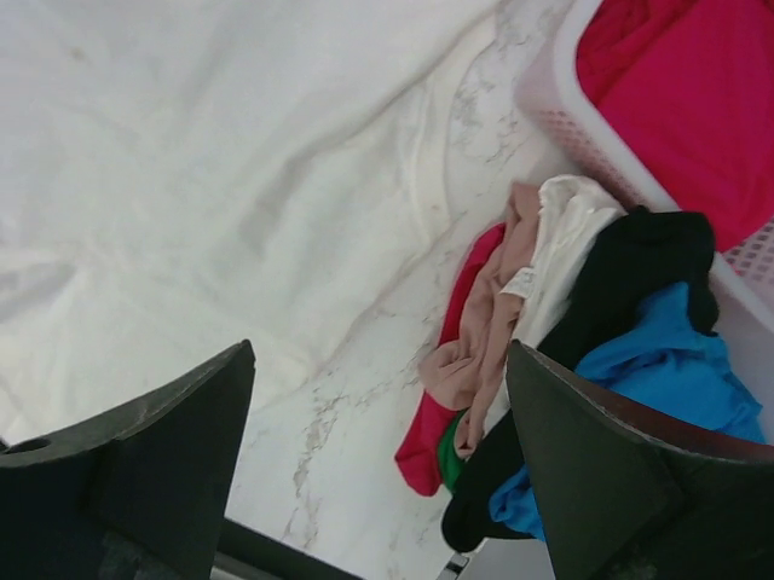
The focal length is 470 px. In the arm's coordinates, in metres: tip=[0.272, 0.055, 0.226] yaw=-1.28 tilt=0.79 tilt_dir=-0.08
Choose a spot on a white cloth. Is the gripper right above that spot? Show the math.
White cloth: at (221, 169)
Going straight down, the gripper lands at: (282, 280)
Gap right in the picture: about -0.038 m
Gap up in the picture: about 0.079 m
Picture right, in the arm's axes = (cos(yaw), sin(yaw)) = (cos(-1.28), sin(-1.28)) = (0.287, -0.958)
Picture up, in the arm's axes = (-sin(yaw), cos(yaw)) = (0.958, 0.287)
Move = gap right * picture right + gap up * picture up = -0.038 * (0.287, -0.958) + 0.079 * (0.958, 0.287) = (0.065, 0.059) m
Target = tip + move = (0.272, 0.055) + (0.065, 0.059) = (0.337, 0.114) m
Distance to move = sqrt(0.065^2 + 0.059^2) = 0.088 m
Lined up (within 0.02 m)? 0.088 >= 0.02, so no
